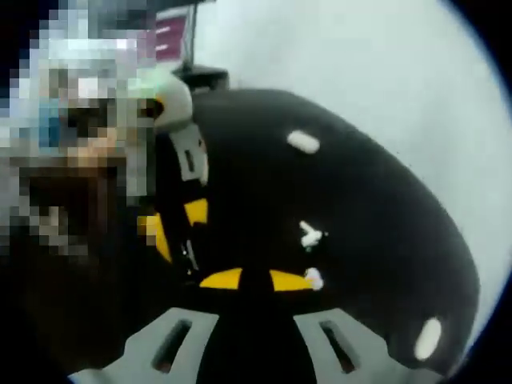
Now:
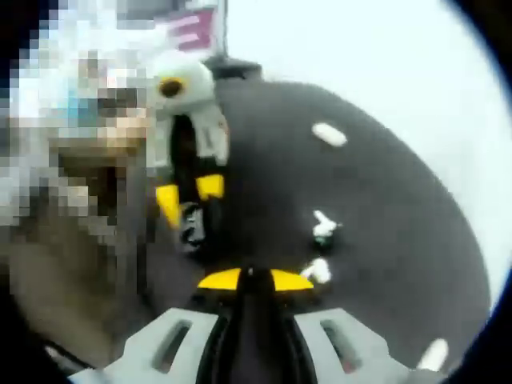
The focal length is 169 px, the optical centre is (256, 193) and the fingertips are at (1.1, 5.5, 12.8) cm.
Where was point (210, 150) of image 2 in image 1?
[193, 172]
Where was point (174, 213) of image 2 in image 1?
[163, 242]
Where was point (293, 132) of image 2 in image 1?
[267, 143]
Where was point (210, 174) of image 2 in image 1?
[196, 199]
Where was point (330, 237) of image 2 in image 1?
[317, 246]
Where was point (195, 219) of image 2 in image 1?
[188, 251]
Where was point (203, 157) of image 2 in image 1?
[187, 180]
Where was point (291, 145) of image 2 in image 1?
[267, 156]
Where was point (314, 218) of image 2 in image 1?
[300, 229]
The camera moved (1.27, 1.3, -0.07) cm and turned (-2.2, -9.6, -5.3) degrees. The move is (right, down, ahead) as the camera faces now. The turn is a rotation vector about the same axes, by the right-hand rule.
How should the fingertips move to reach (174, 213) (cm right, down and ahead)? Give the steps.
In image 1: (163, 242)
Lens distortion: too large to triangulate
Estimated depth ≈ 14.2 cm
Right of the camera ≈ -7.5 cm
Down from the camera ≈ 1.8 cm
Offset = (right, down, depth) - fingertips = (-7.5, 1.8, 14.2) - (1.1, 5.5, 12.8) = (-8.6, -3.7, 1.4) cm
Between the fingers? no
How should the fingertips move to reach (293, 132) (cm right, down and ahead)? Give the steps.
In image 1: (267, 143)
Lens distortion: small
Corrected for the turn = (267, 143) rotated by (2.2, 9.6, 5.3) degrees = (301, 137)
Shift in x = 301 - 293 = 8 px, too small to triangulate
Estimated depth ≈ 29.4 cm
Right of the camera ≈ 6.9 cm
Down from the camera ≈ -11.4 cm
Offset = (right, down, depth) - fingertips = (6.9, -11.4, 29.4) - (1.1, 5.5, 12.8) = (5.8, -16.9, 16.6) cm
Between the fingers? no
